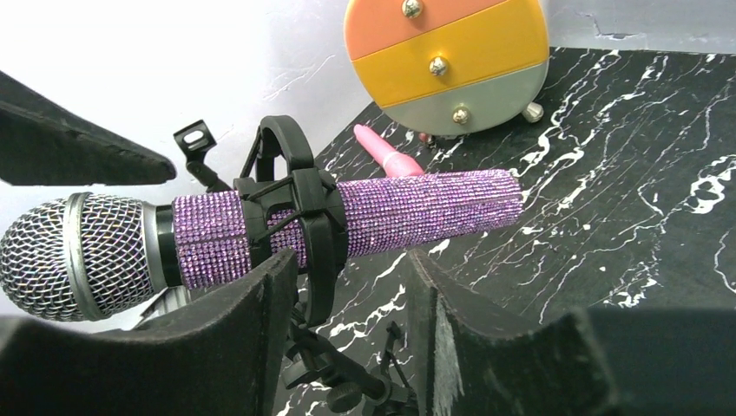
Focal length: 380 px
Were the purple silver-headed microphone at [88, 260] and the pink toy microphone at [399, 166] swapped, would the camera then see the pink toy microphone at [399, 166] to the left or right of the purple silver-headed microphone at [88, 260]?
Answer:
left
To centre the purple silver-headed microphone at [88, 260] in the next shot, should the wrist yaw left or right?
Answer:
left
